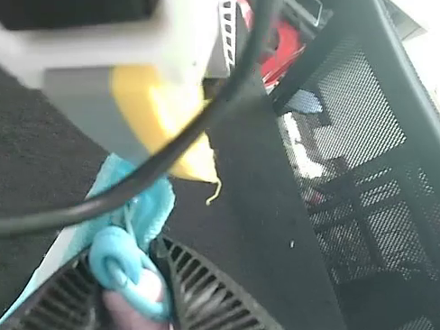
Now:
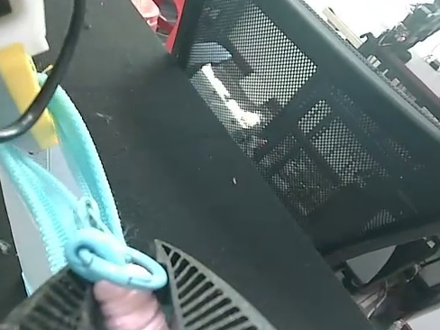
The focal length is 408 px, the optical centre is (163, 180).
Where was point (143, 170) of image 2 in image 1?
[211, 207]
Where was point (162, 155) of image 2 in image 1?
[232, 197]
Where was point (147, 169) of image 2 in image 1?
[214, 207]
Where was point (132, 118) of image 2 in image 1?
[216, 151]
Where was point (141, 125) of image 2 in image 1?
[221, 161]
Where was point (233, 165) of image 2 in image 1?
[295, 228]
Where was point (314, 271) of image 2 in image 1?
out of view
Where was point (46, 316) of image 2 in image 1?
on the gripper
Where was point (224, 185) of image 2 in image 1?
[281, 246]
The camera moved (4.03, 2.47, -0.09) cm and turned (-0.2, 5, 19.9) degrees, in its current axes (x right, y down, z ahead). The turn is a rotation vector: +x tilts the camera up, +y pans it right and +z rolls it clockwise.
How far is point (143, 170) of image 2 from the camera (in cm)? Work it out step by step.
Same point in image 1: (211, 207)
Lens distortion: small
Without the rotation = (211, 207) rotated by (0.2, -5, -19.9) degrees = (182, 194)
Disparity in x = 182 − 143 = 39 px
Pixels from centre = 182 − 163 = 19 px
Depth = (focal length × move right − pixels from centre × move ahead) ÷ disparity = (408 × 4.03 − 19 × (-0.09)) ÷ 39 = (1644.24 − (-1.71)) ÷ 39 = 1645.95 ÷ 39 = 42.2 cm
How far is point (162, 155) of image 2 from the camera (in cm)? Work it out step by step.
Same point in image 1: (232, 197)
Lens distortion: small
Without the rotation = (232, 197) rotated by (0.2, -5, -19.9) degrees = (198, 177)
Disparity in x = 198 − 162 = 36 px
Pixels from centre = 198 − 163 = 35 px
Depth = (focal length × move right − pixels from centre × move ahead) ÷ disparity = (408 × 4.03 − 35 × (-0.09)) ÷ 36 = (1644.24 − (-3.15)) ÷ 36 = 1647.39 ÷ 36 = 45.8 cm
